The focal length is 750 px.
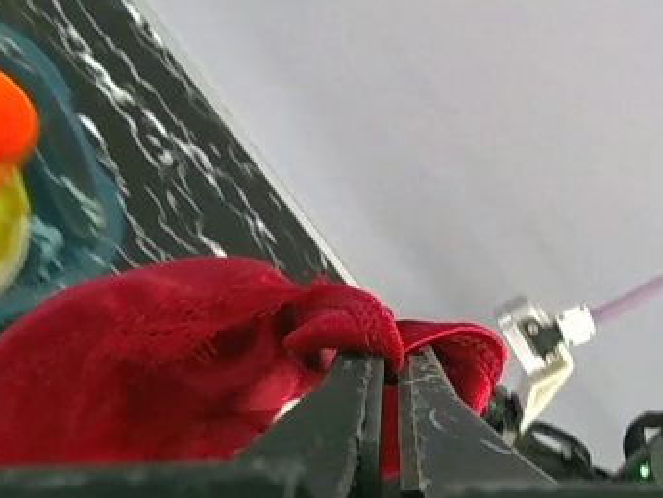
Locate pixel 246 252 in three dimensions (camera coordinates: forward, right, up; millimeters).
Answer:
(786, -85, -4)

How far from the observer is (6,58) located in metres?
0.632

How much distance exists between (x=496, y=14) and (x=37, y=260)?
462mm

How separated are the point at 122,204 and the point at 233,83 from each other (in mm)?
235

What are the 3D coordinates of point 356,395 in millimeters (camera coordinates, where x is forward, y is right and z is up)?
(105, 4, -20)

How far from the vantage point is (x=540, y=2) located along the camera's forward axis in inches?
26.11

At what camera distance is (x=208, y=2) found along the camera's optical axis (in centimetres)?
86.1

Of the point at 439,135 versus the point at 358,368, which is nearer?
the point at 358,368

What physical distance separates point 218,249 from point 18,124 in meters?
0.243

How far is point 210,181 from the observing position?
2.626ft

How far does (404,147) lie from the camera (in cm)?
80.7

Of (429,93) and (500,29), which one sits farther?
(429,93)

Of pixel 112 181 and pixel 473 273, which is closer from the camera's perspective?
pixel 112 181

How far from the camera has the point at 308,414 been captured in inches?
3.84

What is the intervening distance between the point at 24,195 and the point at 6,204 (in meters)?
0.016

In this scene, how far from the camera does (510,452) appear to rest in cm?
8.4

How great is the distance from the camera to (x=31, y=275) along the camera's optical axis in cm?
63.8
